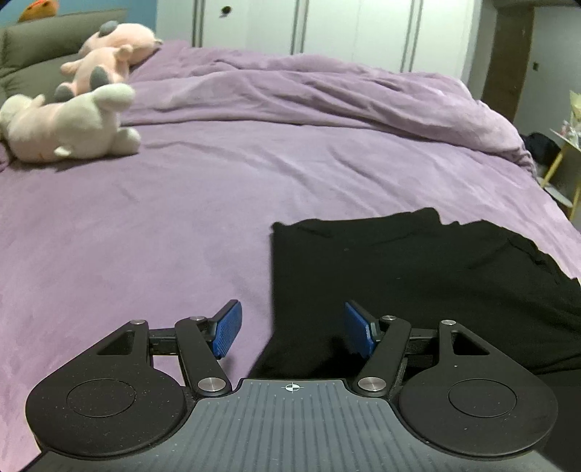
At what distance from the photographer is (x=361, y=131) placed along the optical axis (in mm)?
611

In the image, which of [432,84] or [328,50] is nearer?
[432,84]

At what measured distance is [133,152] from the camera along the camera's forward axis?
1.441 ft

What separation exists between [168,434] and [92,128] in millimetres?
527

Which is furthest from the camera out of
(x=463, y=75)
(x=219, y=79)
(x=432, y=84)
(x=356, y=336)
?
(x=463, y=75)

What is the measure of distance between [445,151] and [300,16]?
157.8 cm

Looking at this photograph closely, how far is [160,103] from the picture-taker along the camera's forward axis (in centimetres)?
58.3

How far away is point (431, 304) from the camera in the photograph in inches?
8.27

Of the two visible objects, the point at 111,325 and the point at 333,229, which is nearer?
the point at 111,325

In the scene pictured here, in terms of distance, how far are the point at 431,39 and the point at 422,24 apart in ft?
0.412

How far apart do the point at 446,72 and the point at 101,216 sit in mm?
2140

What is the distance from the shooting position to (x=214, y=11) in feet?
4.640

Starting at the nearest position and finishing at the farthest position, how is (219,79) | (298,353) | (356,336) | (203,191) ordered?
(356,336) < (298,353) < (203,191) < (219,79)

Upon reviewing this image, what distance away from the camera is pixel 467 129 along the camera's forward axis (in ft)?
2.027

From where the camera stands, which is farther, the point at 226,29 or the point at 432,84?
the point at 226,29

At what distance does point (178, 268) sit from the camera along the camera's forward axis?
23.8cm

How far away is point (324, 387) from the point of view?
0.061 m

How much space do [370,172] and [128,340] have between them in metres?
0.413

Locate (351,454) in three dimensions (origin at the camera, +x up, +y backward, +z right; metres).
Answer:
(-0.041, -0.039, 0.012)

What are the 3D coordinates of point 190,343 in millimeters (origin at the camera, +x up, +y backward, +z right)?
(-34, -80, -33)

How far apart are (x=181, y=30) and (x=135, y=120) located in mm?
1695

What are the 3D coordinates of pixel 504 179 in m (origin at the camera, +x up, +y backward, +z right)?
(0.147, -0.504, 0.525)

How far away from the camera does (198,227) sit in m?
0.287
